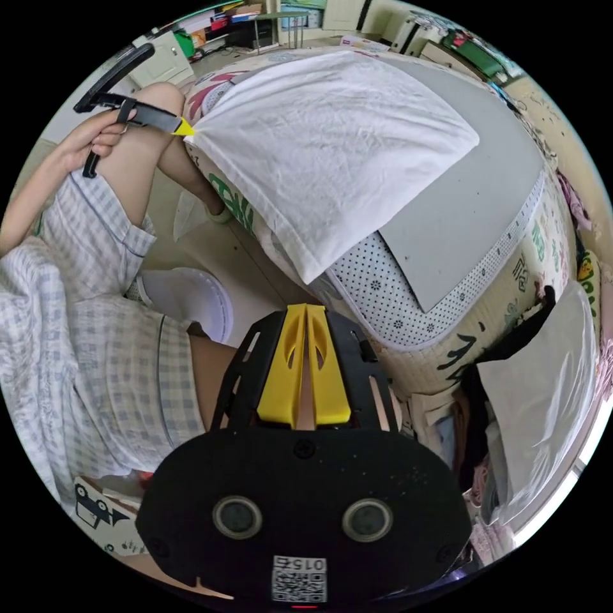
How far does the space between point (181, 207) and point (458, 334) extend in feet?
3.442

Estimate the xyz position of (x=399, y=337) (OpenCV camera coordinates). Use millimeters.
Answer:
(121, 33, 212)

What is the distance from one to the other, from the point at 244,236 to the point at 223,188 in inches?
17.56

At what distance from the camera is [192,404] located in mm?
153

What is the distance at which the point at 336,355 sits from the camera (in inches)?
3.23

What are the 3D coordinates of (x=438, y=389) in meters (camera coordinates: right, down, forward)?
(0.221, 0.128, 0.233)

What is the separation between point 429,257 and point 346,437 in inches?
8.46

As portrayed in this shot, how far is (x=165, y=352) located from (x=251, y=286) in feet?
1.857

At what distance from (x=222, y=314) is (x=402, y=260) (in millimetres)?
649

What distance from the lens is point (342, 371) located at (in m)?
0.074

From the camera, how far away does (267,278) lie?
2.366 feet

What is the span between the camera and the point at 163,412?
136mm

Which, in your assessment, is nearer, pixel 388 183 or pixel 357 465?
pixel 357 465

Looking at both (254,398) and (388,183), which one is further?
(388,183)

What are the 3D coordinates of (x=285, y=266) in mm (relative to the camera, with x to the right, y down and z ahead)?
(-41, -92, 352)

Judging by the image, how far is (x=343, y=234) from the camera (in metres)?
0.167

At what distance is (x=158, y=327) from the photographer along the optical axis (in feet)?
0.682

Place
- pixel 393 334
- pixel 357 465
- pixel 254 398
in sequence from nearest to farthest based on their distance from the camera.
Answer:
pixel 357 465 < pixel 254 398 < pixel 393 334

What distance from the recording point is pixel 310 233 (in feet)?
0.570

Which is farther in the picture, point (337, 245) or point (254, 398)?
point (337, 245)

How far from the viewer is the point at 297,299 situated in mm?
729

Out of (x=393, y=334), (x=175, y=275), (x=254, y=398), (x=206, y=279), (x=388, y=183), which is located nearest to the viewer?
(x=254, y=398)

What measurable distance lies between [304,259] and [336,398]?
152 millimetres
